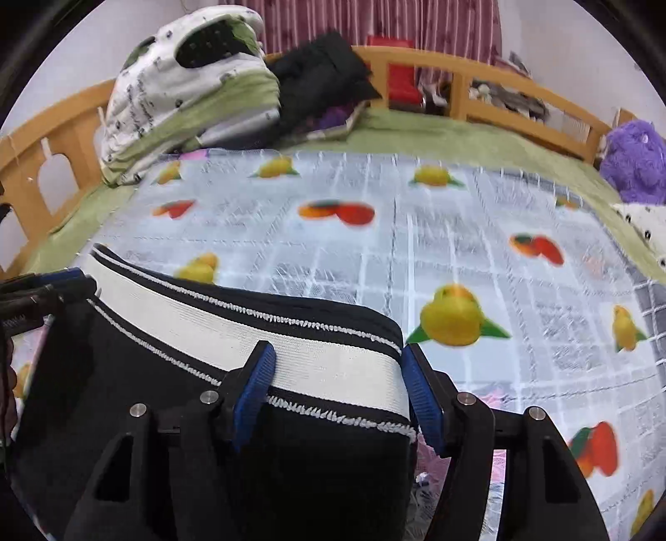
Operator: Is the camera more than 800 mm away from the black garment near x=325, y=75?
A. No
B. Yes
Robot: A
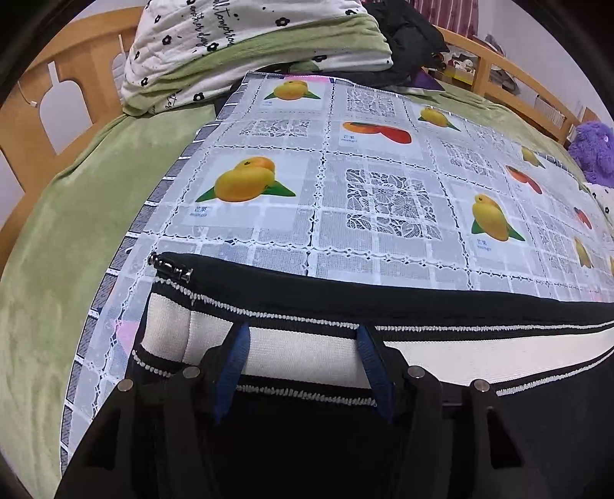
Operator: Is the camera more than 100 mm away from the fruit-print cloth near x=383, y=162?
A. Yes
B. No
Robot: A
